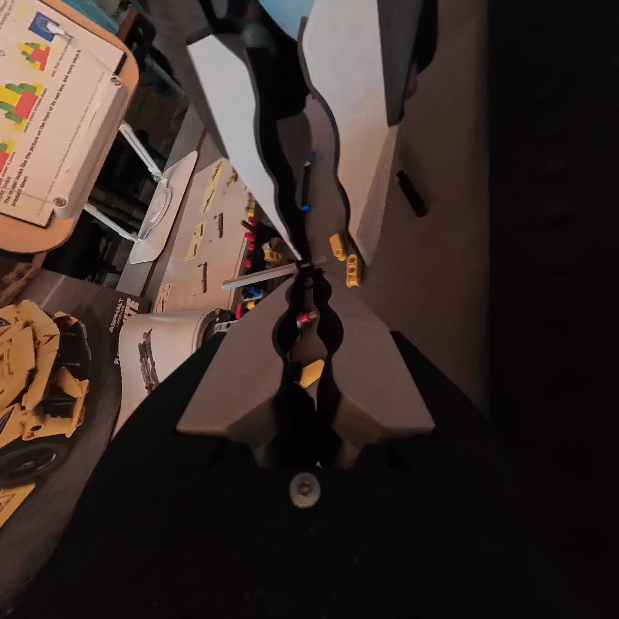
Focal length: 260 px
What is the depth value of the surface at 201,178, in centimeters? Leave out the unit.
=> 42.3
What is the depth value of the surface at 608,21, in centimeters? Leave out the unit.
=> 11.7
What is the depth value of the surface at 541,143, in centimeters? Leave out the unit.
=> 12.1
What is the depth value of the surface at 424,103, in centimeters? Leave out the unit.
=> 19.6
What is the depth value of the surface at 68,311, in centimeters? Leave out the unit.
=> 32.6
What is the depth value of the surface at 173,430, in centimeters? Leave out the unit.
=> 6.4
